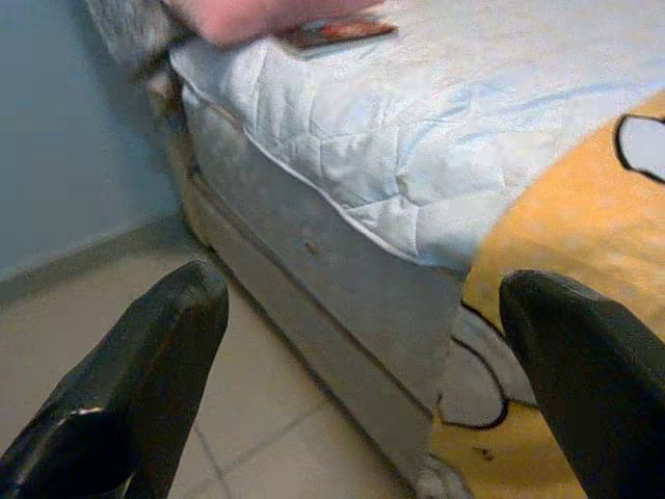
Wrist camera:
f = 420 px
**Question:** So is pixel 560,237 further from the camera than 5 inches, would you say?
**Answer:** Yep

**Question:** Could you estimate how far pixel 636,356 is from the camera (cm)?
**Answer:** 6.4 centimetres

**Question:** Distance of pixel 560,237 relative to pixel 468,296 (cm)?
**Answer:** 8.1 centimetres

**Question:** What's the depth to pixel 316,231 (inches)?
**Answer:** 20.3 inches

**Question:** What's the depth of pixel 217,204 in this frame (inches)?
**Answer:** 35.6 inches

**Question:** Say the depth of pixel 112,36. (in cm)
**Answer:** 80.9 centimetres

